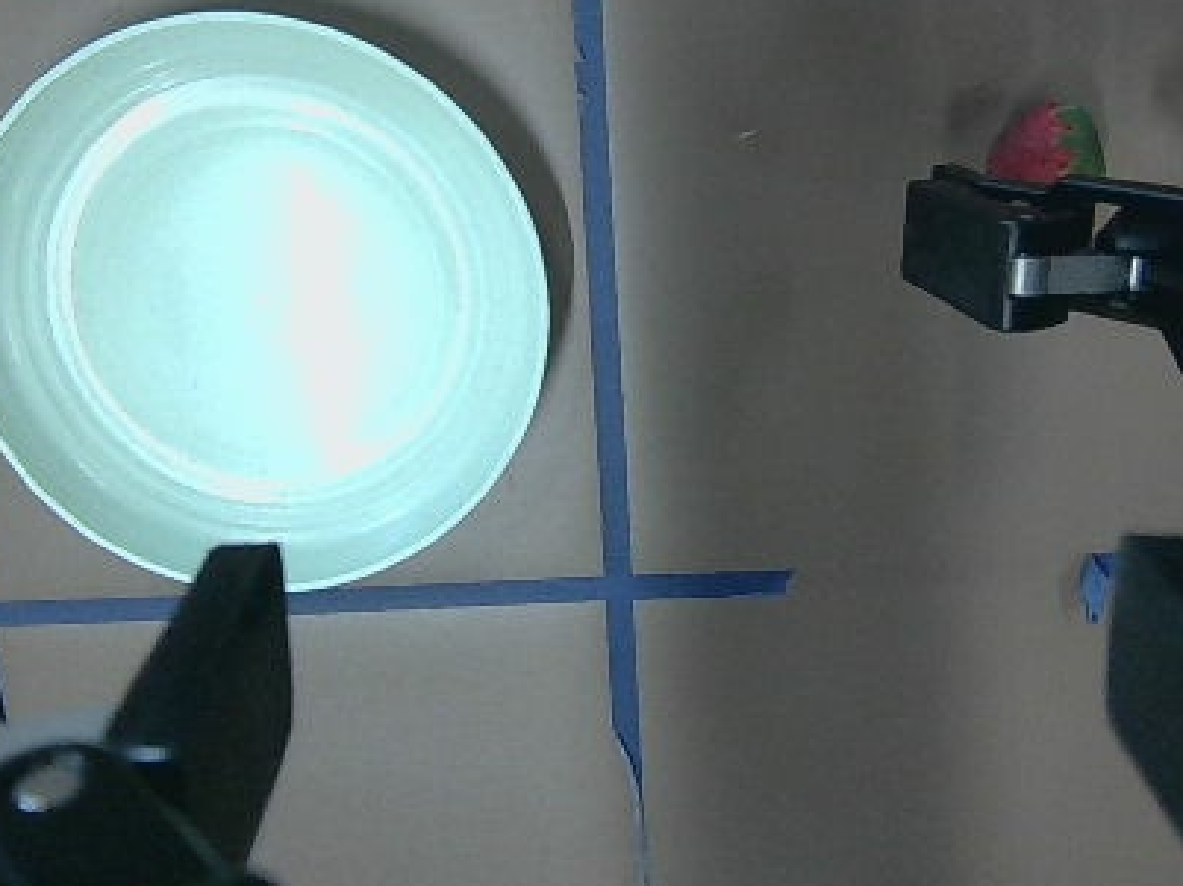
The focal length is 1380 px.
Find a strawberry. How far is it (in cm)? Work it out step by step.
Position in the image: (1054, 142)
Edges: (989, 154), (1096, 132)
Apparent size = sqrt((1096 - 989)^2 + (154 - 132)^2) = 109 px
Physical size: about 3.3 cm
Distance from the camera = focal length * physical size / apparent size = 1380 * 3.3 / 109 = 41.8 cm
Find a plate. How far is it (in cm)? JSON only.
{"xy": [251, 278], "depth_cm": 46.5}
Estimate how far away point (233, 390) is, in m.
0.47
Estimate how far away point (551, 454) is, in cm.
48.4
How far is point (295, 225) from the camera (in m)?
0.46
